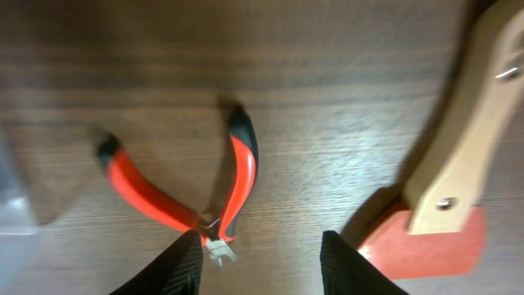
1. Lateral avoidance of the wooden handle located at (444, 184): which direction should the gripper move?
Left.
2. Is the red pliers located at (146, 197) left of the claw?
Yes.
